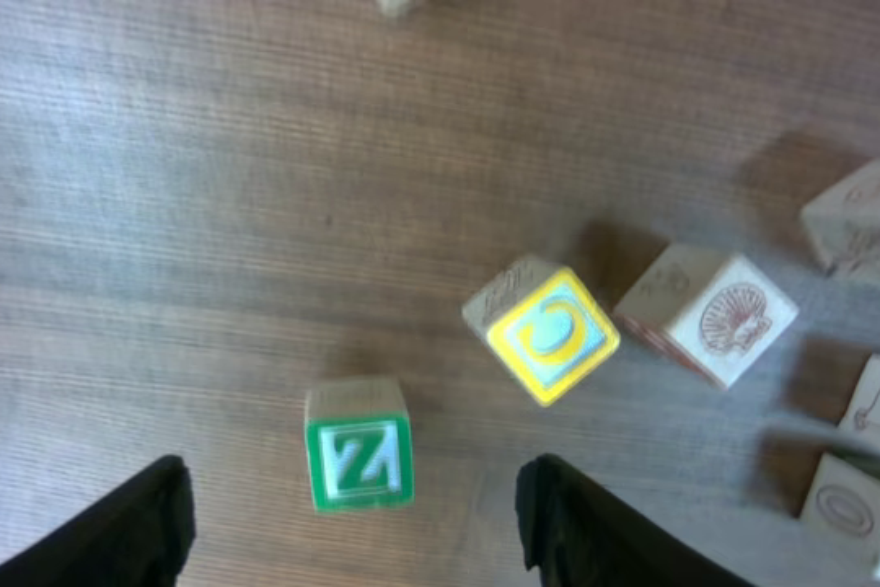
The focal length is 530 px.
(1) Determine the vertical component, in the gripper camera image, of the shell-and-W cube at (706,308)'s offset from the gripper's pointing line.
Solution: up 0.2 centimeters
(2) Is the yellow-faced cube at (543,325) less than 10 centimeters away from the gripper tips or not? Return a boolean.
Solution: true
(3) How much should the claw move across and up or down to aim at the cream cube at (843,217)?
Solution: right 14.9 centimeters / up 2.2 centimeters
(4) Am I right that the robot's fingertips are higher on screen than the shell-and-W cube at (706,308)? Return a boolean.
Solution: false
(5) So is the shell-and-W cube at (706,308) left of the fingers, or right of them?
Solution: right
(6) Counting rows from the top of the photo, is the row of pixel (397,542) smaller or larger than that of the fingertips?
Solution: larger
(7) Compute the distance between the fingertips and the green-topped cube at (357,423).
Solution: ~5.5 centimeters
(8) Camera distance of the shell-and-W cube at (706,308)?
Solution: ~15.1 centimeters
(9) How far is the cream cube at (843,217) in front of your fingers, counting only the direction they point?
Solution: ~8.7 centimeters
